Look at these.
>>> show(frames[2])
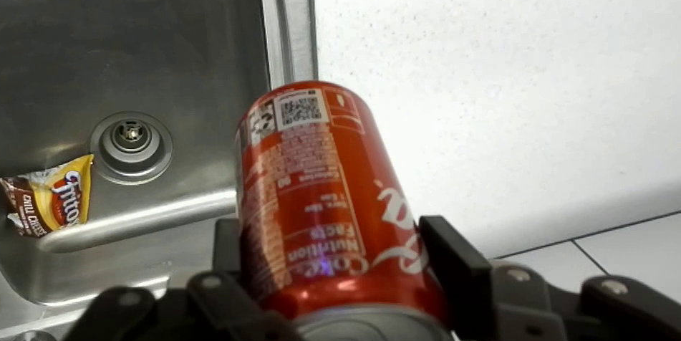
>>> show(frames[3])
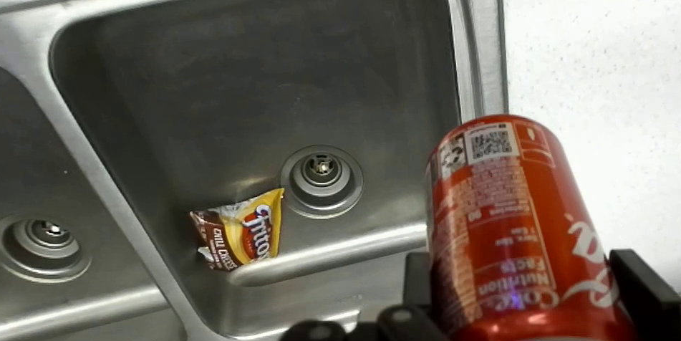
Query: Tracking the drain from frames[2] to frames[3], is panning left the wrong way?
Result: Yes
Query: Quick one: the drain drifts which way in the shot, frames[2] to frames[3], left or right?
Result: Right
